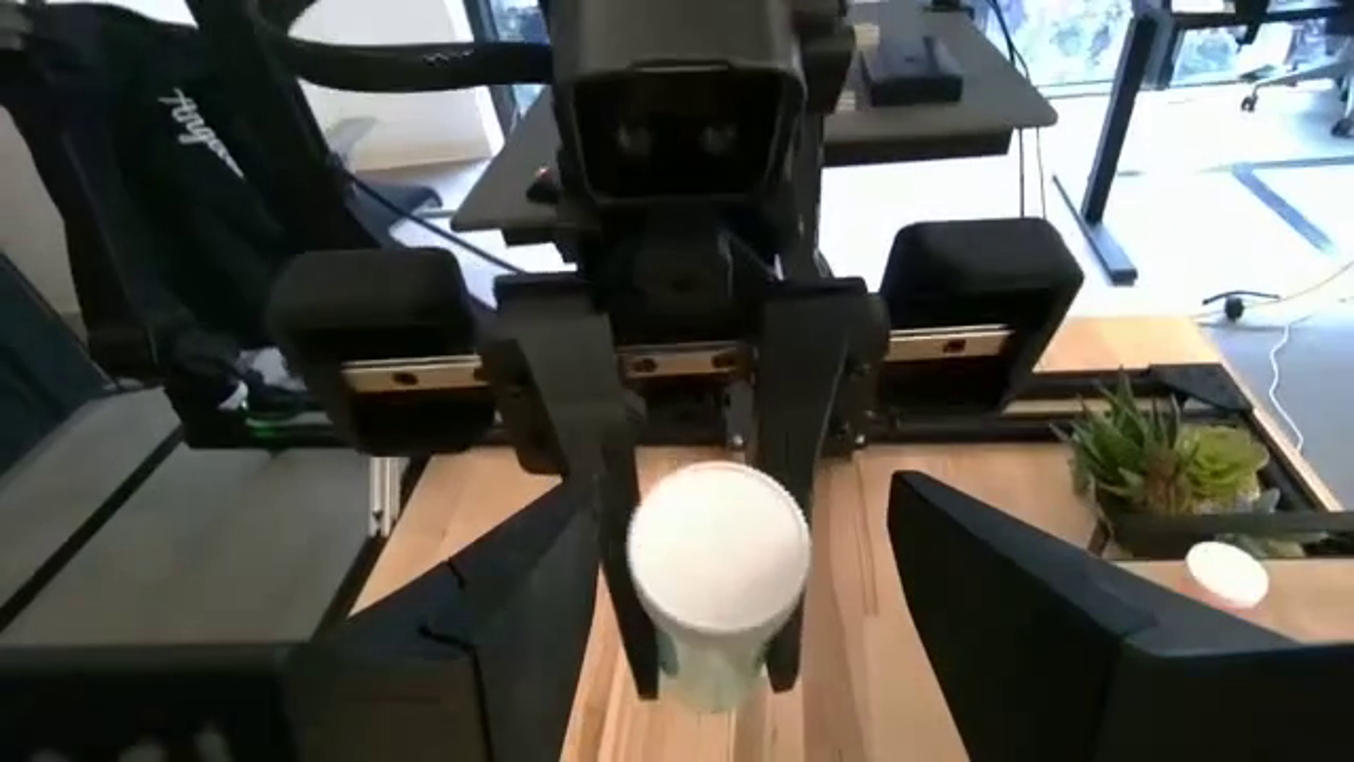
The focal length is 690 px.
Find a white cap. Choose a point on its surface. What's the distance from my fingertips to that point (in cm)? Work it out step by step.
Where the fingertips would meet: at (756, 497), depth ~ 10.9 cm
White cap: at (720, 545), depth ~ 9.3 cm
Forward = object depth - fingertip depth = 9.3 - 10.9 = -1.6 cm
Right of the fingertips ~ -0.6 cm
Down from the fingertips ~ 0.4 cm
Total distance = sqrt(forward**2 + right**2 + down**2) = sqrt((-1.6)**2 + (-0.6)**2 + 0.4**2) = 1.8 cm
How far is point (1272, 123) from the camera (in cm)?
280.5
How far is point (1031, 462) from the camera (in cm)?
58.2
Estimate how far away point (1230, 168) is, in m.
2.586
